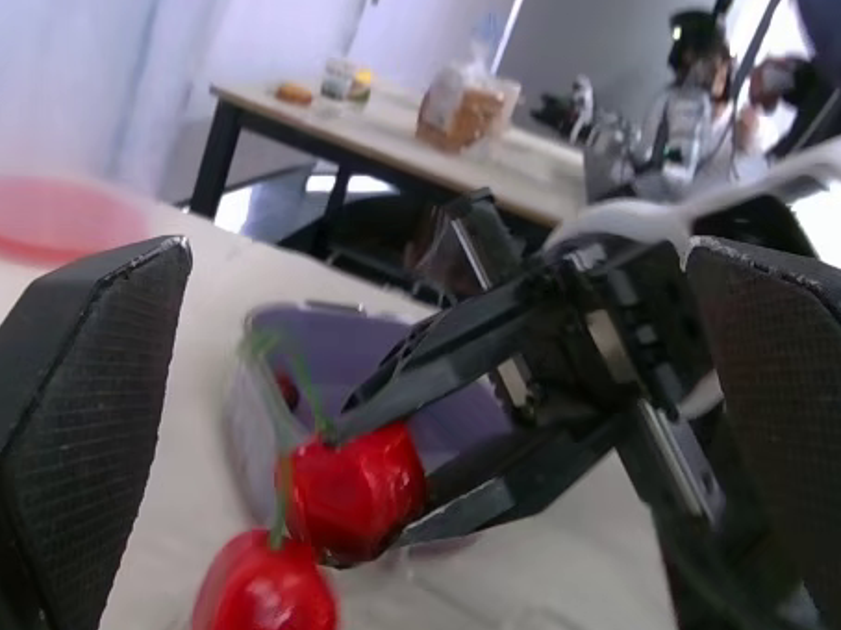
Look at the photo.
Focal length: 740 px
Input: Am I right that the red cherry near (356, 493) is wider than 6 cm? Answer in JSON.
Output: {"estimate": false}
